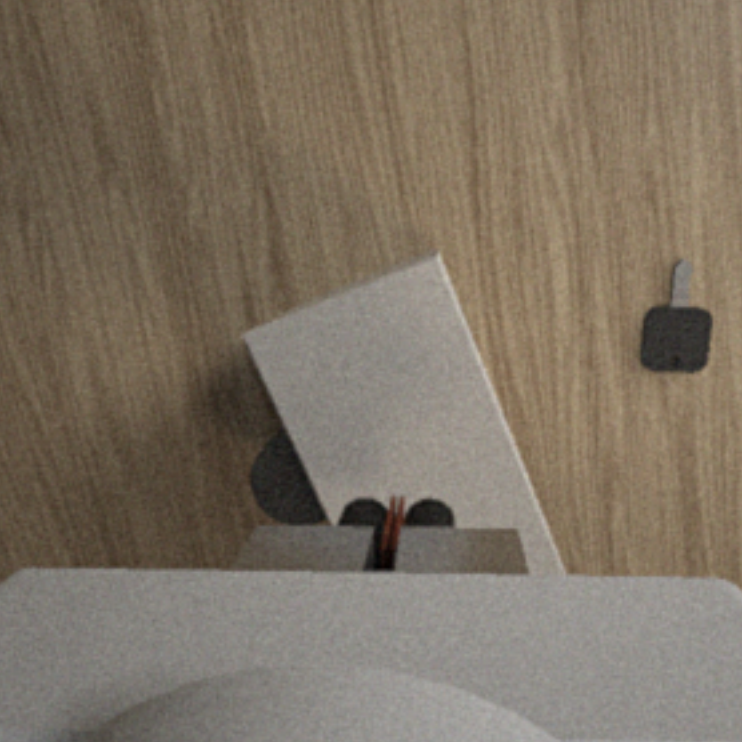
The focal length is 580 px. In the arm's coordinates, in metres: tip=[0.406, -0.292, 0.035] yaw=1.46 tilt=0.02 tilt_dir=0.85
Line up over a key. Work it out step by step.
Key: pixel (676, 329)
Where the gripper would land: (403, 488)
Offset right in the picture ≈ 0.109 m
Offset up in the picture ≈ 0.031 m
Picture right, in the arm's axes = (cos(yaw), sin(yaw)) = (cos(1.46), sin(1.46)) = (0.111, 0.994)
Picture up, in the arm's axes = (-sin(yaw), cos(yaw)) = (-0.994, 0.111)
Move = offset right × picture right + offset up × picture up = 0.109 × (0.111, 0.994) + 0.031 × (-0.994, 0.111) = (-0.019, 0.112) m
Target = tip + move = (0.406, -0.292) + (-0.019, 0.112) = (0.387, -0.180) m
Distance to move = √((-0.019)² + 0.112²) = 0.114 m
Lined up before moving (within 0.02 m)? 0.114 ≥ 0.02, so no
